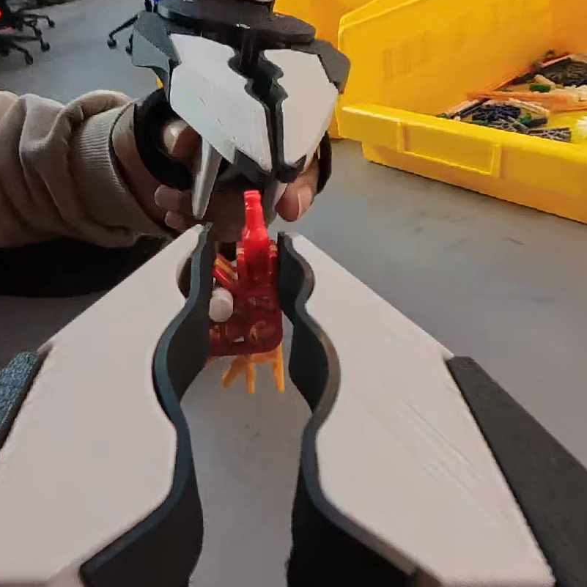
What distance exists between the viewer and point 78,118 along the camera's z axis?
0.351m

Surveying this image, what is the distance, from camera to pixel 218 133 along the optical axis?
18.4 centimetres

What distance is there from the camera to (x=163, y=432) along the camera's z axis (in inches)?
3.15

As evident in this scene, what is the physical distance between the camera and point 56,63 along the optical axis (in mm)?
4070

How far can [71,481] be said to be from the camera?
0.072m

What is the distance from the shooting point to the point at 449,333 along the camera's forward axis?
30.8 cm

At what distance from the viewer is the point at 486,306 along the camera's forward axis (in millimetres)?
323
